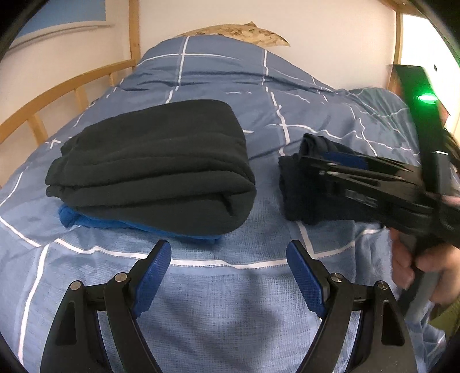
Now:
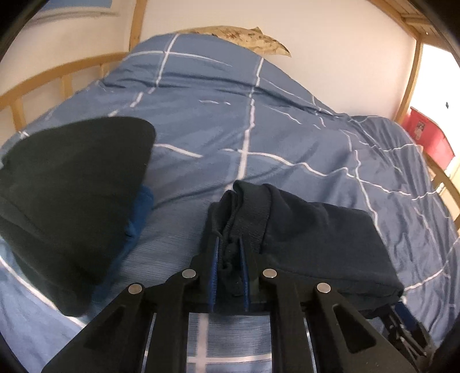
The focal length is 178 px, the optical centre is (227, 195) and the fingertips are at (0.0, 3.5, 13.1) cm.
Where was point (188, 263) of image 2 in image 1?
[278, 195]
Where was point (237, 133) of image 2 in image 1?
[272, 113]
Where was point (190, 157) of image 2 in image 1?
[246, 133]
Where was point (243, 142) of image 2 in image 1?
[280, 118]
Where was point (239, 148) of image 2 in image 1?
[279, 123]
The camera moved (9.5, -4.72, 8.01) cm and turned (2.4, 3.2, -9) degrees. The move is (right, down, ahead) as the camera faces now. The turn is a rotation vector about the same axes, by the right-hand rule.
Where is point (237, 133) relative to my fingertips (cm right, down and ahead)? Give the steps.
Match in image 1: (272, 113)
Lens distortion: too large to triangulate
Depth by eye ≈ 31.7 cm
Right of the camera ≈ 1.9 cm
Down from the camera ≈ -11.6 cm
From the fingertips = (right, down, depth) − fingertips = (1.9, -11.6, 31.7) − (0.0, 3.5, 13.1) = (1.9, -15.1, 18.6) cm
Between the fingers? no
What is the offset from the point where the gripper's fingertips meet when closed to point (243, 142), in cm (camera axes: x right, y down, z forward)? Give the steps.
Match in image 1: (280, 118)
Lens distortion: too large to triangulate
Depth by eye ≈ 29.8 cm
Right of the camera ≈ 2.7 cm
Down from the camera ≈ -9.3 cm
From the fingertips = (right, down, depth) − fingertips = (2.7, -9.3, 29.8) − (0.0, 3.5, 13.1) = (2.7, -12.8, 16.7) cm
Between the fingers? no
